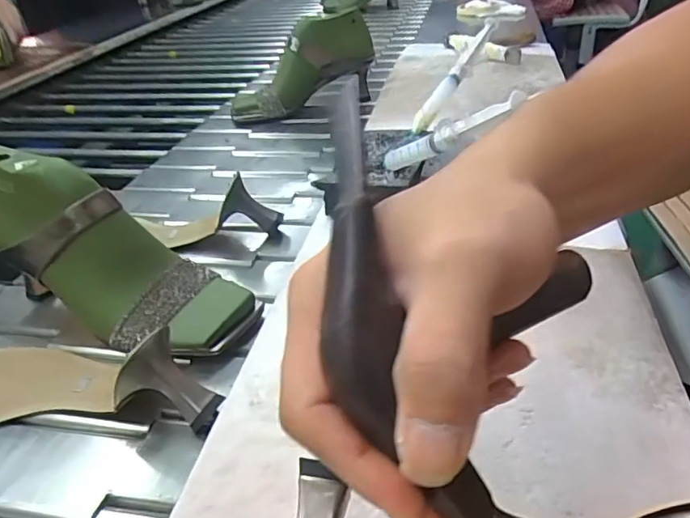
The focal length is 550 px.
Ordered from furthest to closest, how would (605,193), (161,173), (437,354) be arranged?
1. (161,173)
2. (605,193)
3. (437,354)

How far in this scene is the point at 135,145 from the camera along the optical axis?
0.840 meters

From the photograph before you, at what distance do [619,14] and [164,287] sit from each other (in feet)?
7.567

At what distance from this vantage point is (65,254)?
413mm

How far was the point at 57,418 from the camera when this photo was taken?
386mm

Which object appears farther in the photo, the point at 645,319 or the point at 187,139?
the point at 187,139

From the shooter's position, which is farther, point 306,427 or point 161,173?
point 161,173

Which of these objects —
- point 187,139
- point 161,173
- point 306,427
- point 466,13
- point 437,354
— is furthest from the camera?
point 466,13

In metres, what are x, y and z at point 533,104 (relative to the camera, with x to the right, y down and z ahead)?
(0.083, -0.068, 0.235)

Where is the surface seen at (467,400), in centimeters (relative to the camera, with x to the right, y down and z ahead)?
(3.3, 3.8, 14.3)

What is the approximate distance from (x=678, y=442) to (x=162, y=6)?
1967 millimetres

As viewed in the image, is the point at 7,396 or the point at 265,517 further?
the point at 7,396

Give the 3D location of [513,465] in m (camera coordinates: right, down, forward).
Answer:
(0.082, 0.100, 0.260)

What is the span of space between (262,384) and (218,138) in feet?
1.892

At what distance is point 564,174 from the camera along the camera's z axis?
21.7cm

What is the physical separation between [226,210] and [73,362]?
0.641ft

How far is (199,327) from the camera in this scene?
0.411m

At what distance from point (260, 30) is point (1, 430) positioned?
5.293 feet

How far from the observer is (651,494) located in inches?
9.47

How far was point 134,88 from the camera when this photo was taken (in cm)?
112.6

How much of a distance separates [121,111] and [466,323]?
3.336 feet

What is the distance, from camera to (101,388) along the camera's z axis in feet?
1.275

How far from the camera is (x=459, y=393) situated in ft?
0.466
